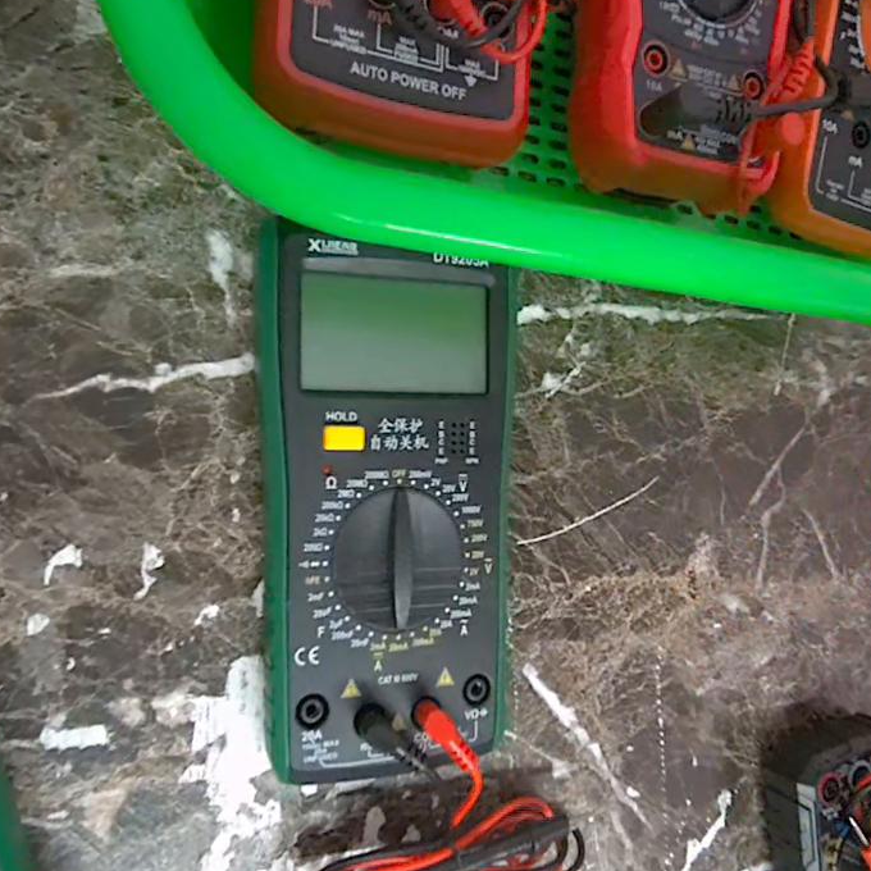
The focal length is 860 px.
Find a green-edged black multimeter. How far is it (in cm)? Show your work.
Pixel: (387, 328)
Edges: (267, 502), (505, 502)
Span in the image = 505 - 267 = 238 px
True span: about 7.8 cm
Depth = focal length * true span / span in the image = 860 * 7.8 / 238 = 28.2 cm
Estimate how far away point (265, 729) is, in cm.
28.9
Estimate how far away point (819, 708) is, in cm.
39.0
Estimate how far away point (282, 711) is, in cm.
26.8
